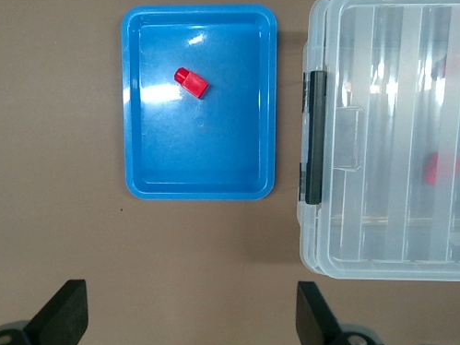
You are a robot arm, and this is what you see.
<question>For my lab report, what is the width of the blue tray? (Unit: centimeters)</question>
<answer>Approximately 26.6 centimetres</answer>
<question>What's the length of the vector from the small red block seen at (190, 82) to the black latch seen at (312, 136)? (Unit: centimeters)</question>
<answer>Approximately 24.1 centimetres</answer>
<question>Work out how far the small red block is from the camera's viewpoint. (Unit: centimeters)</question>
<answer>Approximately 61.1 centimetres</answer>
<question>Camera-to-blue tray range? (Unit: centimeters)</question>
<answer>Approximately 65.9 centimetres</answer>
